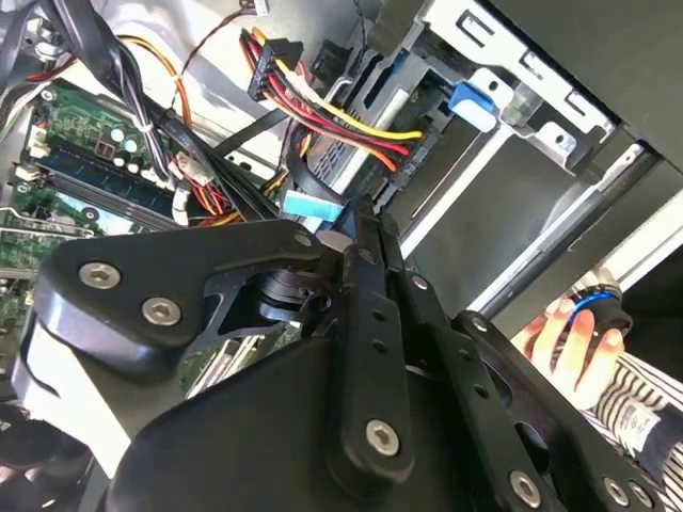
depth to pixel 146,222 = 30.5 centimeters
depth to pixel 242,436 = 6.0 centimeters
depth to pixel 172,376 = 7.1 centimeters
